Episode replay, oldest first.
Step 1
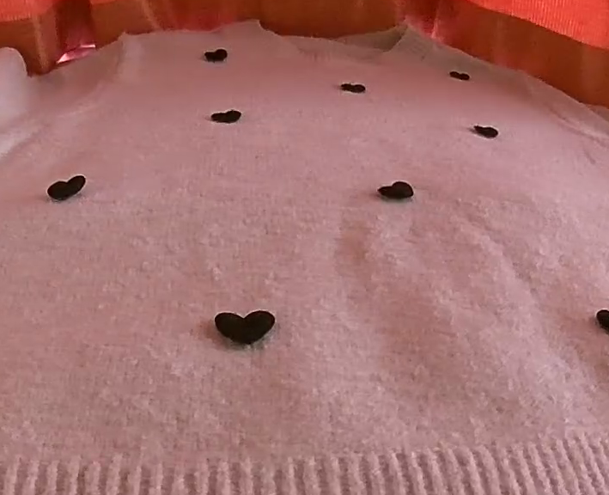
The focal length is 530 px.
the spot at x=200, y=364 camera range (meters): 0.15
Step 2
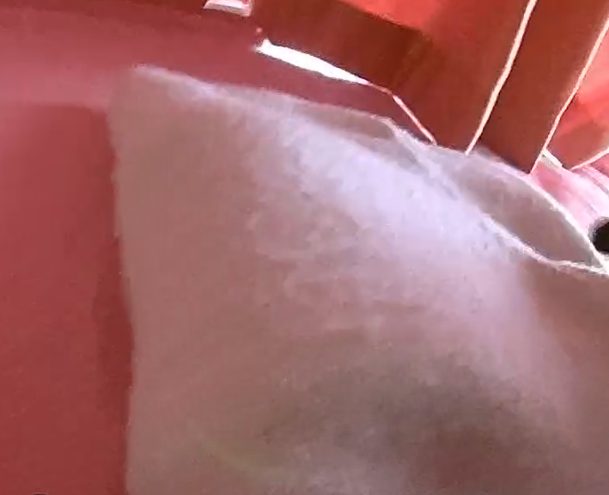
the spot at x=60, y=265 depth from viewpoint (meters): 0.20
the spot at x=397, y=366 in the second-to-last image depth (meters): 0.16
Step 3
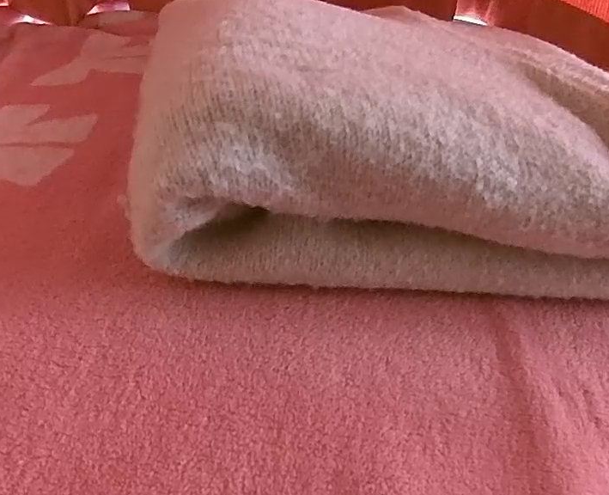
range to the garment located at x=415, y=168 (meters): 0.16
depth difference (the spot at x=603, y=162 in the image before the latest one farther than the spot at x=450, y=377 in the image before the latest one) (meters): 0.55
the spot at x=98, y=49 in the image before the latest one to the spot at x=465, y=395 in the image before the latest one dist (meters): 0.38
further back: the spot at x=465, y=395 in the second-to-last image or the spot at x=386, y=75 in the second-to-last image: spot at x=386, y=75 in the second-to-last image
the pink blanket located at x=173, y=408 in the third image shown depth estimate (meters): 0.14
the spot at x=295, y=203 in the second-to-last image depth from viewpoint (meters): 0.16
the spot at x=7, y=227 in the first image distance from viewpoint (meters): 0.21
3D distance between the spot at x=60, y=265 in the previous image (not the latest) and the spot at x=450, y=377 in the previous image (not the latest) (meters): 0.16
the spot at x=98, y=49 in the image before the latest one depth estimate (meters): 0.38
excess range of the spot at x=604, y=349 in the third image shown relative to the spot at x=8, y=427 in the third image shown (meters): 0.06
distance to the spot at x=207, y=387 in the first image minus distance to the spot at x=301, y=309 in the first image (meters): -0.03
